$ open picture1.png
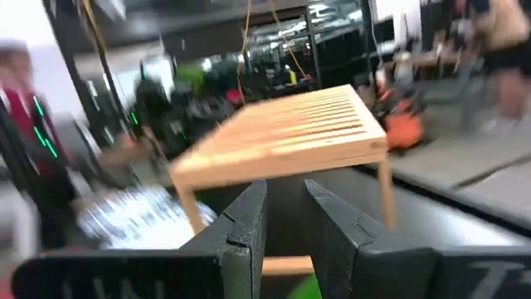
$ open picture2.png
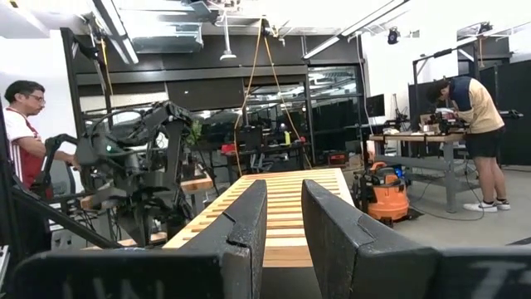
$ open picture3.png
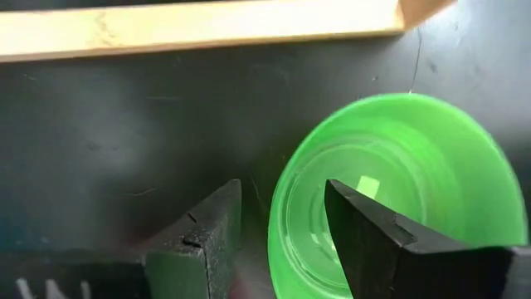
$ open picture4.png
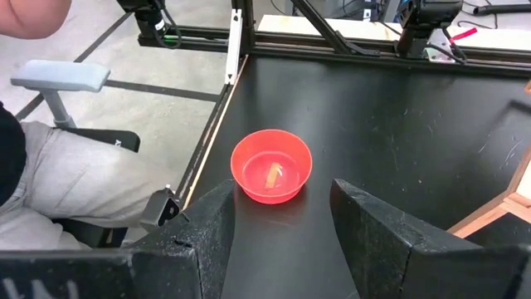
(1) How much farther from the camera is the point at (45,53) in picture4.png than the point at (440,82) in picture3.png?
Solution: 197 centimeters
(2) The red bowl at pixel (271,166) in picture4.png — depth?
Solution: Approximately 44 centimeters
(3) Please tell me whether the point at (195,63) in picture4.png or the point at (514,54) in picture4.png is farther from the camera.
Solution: The point at (195,63) in picture4.png
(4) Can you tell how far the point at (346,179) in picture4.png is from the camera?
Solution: Approximately 43 centimeters
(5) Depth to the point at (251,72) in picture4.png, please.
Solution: Approximately 60 centimeters
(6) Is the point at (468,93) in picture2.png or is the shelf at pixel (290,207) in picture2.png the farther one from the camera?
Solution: The point at (468,93) in picture2.png
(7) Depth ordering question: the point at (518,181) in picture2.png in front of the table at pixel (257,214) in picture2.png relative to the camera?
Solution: Nope
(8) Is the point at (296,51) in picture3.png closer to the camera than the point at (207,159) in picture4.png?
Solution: Yep
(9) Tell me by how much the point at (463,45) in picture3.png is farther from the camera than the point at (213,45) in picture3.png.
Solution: Approximately 3 centimeters
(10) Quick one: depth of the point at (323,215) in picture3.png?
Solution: Approximately 15 centimeters
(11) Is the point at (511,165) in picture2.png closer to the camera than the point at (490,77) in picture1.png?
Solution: Nope
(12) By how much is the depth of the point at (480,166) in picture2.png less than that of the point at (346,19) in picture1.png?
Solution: 177 centimeters
